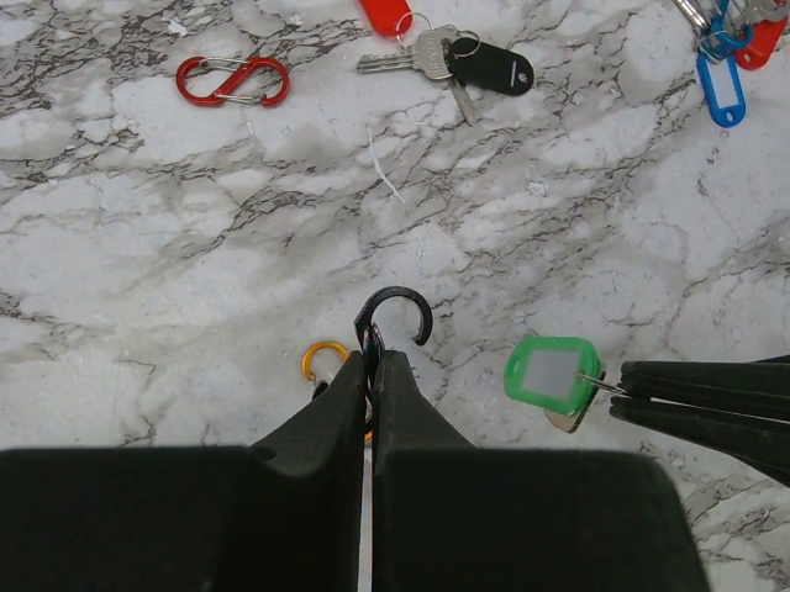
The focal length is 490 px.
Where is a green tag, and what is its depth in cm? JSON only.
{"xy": [544, 366], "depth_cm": 14.5}
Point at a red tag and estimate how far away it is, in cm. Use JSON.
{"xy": [385, 21], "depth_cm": 23.8}
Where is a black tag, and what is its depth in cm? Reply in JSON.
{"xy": [495, 68], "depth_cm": 24.7}
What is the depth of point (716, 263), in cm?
26.9
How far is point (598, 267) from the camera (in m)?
0.26
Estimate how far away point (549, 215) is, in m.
0.25
